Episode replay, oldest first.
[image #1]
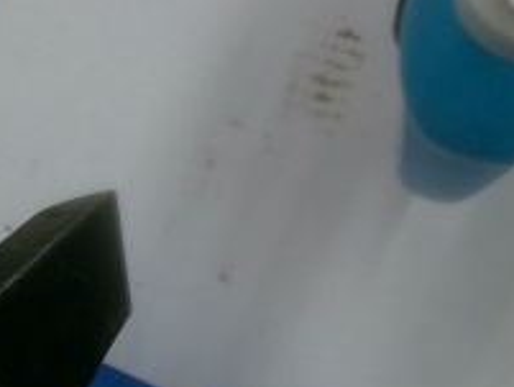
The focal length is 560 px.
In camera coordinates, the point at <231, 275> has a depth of 0.371 metres.
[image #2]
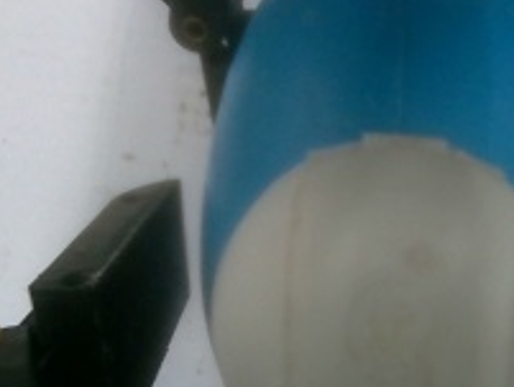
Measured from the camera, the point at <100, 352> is 0.073 metres away.
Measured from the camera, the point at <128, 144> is 0.348 metres away.
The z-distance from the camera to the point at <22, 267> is 0.360 metres.
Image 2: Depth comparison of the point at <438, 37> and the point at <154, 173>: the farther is the point at <154, 173>.
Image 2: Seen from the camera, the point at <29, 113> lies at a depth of 0.356 metres.
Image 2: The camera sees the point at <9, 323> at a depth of 0.362 metres.
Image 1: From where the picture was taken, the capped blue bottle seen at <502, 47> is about 0.109 metres away.
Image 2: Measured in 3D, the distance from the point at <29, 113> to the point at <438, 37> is 0.332 metres.
